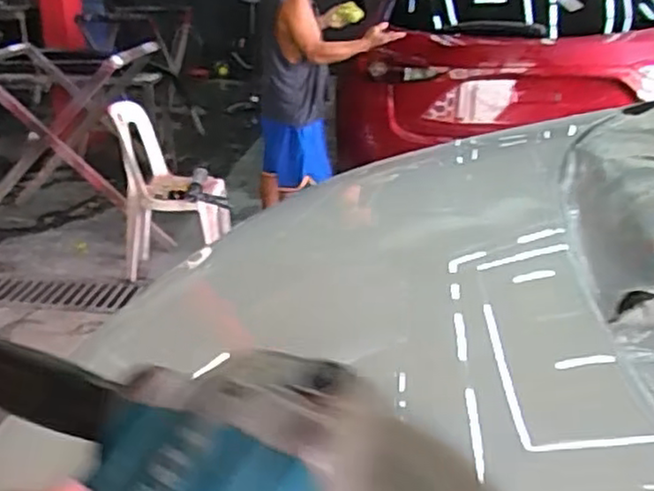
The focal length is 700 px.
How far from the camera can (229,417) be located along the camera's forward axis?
0.811 ft

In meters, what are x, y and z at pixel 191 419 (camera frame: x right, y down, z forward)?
(-0.048, 0.061, 0.246)

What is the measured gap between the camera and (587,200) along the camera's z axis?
0.805 metres

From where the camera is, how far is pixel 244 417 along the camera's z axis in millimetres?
248

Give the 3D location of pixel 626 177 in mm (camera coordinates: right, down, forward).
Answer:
(317, -73, 766)

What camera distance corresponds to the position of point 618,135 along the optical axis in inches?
40.00

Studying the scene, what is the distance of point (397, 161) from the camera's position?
4.537 ft

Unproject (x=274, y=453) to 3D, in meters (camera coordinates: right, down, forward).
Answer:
(-0.018, 0.070, 0.240)

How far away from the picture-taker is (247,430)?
244mm

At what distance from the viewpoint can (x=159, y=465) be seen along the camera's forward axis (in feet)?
0.744

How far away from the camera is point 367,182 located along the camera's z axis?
136.7 cm

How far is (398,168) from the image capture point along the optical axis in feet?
4.624
